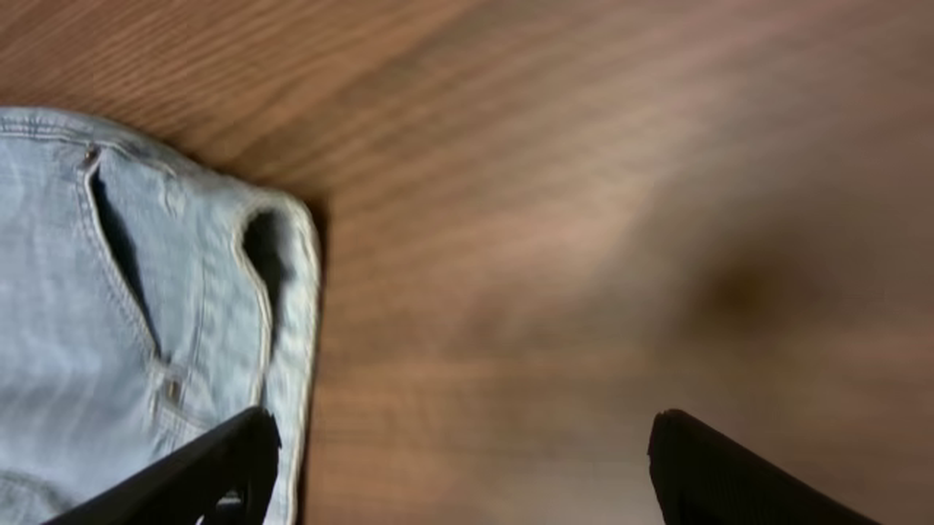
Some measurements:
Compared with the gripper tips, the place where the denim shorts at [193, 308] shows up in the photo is higher.
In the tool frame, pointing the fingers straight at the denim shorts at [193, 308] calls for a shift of 12.1 cm to the left and 3.6 cm down.
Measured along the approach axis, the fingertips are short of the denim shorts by 11.0 cm.
